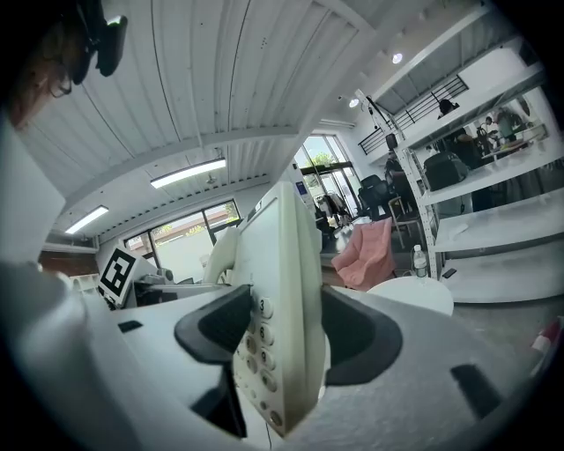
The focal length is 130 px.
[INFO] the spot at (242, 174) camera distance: 3279 millimetres
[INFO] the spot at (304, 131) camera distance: 2056 millimetres
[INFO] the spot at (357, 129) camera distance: 5908 millimetres
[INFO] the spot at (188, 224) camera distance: 3148 millimetres
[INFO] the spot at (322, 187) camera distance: 5085 millimetres
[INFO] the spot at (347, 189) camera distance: 5670 millimetres
